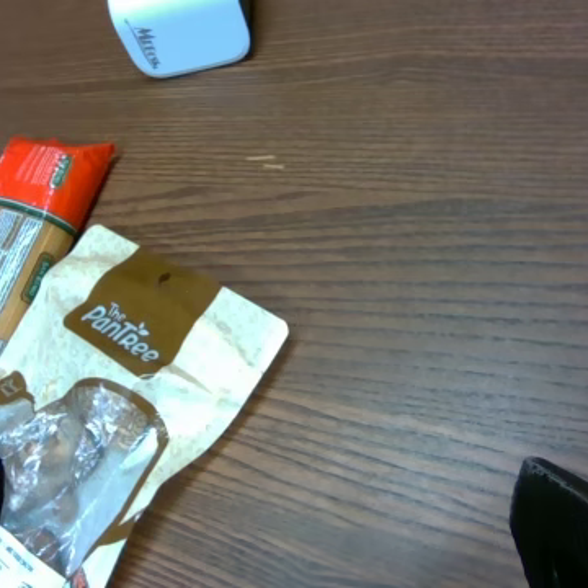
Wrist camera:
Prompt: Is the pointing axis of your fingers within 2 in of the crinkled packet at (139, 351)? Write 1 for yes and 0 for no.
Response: 0

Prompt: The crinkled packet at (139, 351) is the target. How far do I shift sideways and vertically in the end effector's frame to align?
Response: 2.4 in left, 2.9 in down

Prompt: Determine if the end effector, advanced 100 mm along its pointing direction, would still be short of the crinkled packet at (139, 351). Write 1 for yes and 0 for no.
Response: 1

